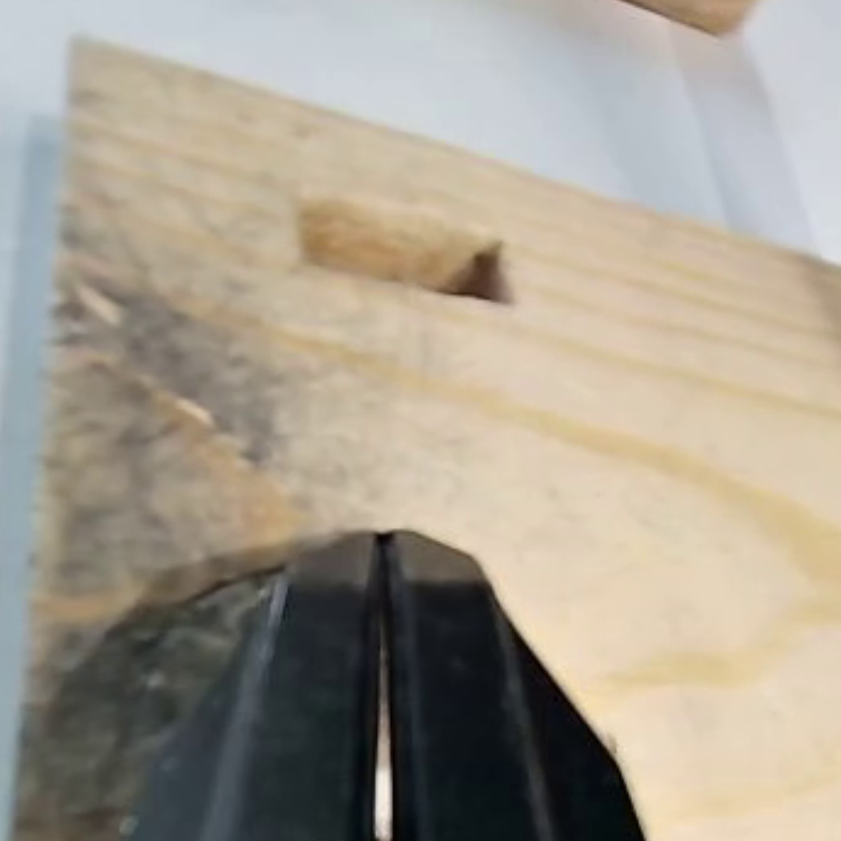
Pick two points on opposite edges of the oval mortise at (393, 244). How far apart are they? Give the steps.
True size ≈ 3.8 cm
Edges: (298, 224), (503, 267)
Size in pixels = √((503 − 298)² + (267 − 224)²) = 209 px
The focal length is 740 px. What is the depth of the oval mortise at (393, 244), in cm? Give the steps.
Distance from the camera = focal length × true size ÷ size in pixels = 740 × 3.8 ÷ 209 = 13.5 cm
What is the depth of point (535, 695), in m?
0.068
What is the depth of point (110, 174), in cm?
11.3
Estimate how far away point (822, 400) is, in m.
0.151
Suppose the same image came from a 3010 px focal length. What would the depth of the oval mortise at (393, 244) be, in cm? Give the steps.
Distance from the camera = focal length × true size ÷ size in pixels = 3010 × 3.8 ÷ 209 = 54.7 cm
